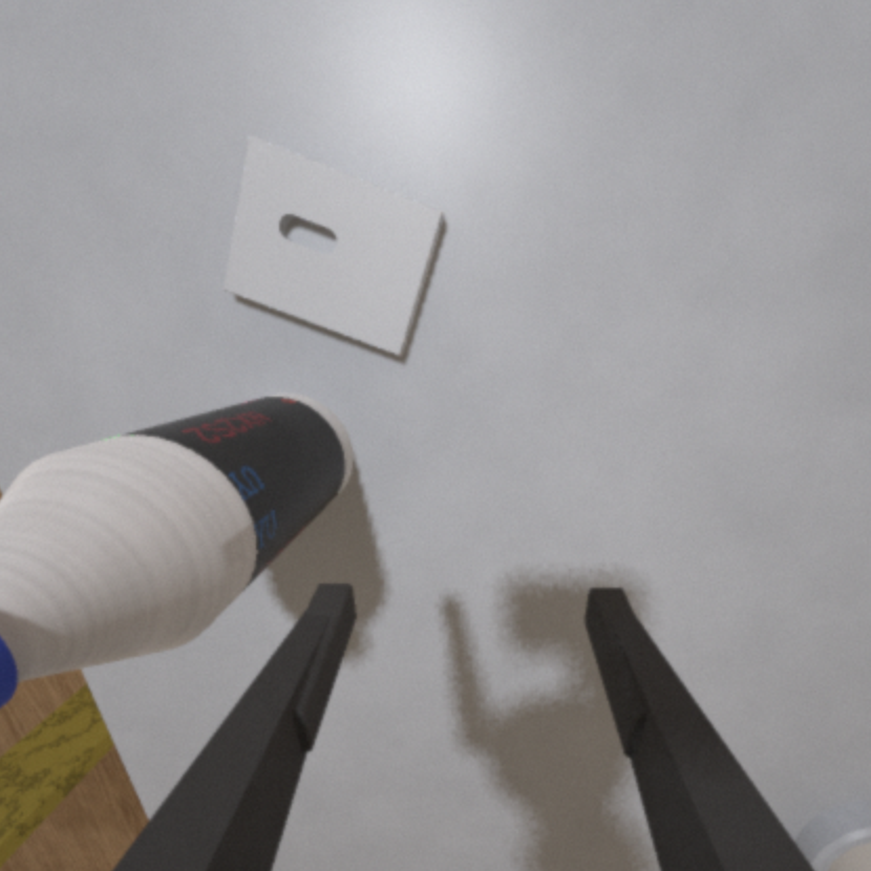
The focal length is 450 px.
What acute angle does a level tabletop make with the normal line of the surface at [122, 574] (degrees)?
30
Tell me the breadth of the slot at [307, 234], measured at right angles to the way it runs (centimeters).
1
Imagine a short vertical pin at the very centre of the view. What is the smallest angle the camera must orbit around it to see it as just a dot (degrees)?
14
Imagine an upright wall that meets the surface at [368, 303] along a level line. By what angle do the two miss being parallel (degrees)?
90
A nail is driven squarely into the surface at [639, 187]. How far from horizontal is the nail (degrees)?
90
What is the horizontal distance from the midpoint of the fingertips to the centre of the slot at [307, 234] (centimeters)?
15
